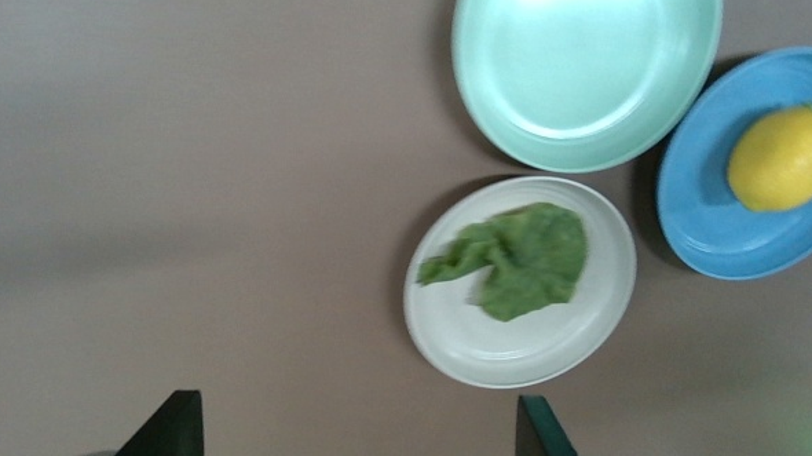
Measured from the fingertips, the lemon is 40.4 cm away.
